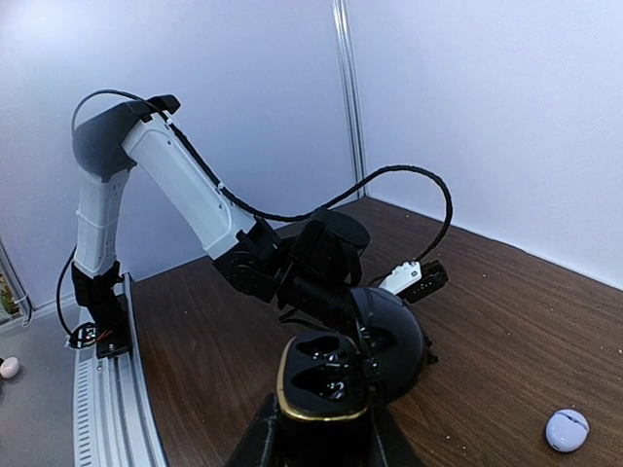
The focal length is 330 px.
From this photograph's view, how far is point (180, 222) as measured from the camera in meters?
0.777

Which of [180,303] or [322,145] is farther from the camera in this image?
[322,145]

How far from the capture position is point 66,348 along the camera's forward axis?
47.4 cm

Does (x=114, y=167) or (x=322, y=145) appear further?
(x=322, y=145)

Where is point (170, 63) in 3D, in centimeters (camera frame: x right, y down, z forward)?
(-33.5, -38.7, 64.4)

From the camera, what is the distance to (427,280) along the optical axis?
1.131 feet

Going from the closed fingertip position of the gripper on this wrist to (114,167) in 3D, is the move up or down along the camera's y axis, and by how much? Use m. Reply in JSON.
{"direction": "up", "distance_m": 0.134}

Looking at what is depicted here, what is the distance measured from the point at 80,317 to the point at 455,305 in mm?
736

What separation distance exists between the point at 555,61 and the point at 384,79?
46.4cm

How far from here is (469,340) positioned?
40.9 cm

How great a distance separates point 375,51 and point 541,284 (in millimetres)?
697

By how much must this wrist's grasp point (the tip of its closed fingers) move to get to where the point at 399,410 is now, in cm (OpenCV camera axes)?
(9.4, 15.1, 24.0)

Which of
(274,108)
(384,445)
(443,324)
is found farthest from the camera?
(274,108)

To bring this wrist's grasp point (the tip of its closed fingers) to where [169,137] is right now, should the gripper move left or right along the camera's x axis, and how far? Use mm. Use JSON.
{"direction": "left", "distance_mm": 162}

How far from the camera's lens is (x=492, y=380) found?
338 millimetres

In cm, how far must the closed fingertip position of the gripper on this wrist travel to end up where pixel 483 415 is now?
31.7

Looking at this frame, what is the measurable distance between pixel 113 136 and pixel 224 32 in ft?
1.734

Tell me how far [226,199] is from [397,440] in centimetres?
32.6

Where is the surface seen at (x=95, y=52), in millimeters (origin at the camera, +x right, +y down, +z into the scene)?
(-485, -395, 538)

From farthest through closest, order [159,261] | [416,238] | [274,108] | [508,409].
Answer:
[274,108] > [159,261] > [416,238] > [508,409]

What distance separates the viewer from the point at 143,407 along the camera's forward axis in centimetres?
36.1

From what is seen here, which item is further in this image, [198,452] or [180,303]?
[180,303]

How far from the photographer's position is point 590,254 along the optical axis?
18.52 inches

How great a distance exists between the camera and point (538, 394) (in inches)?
11.77

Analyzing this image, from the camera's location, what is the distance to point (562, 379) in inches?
11.96

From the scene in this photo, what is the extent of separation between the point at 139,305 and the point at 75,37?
23.93 inches

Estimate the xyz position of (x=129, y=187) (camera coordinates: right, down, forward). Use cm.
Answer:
(-43.4, -10.3, 68.2)
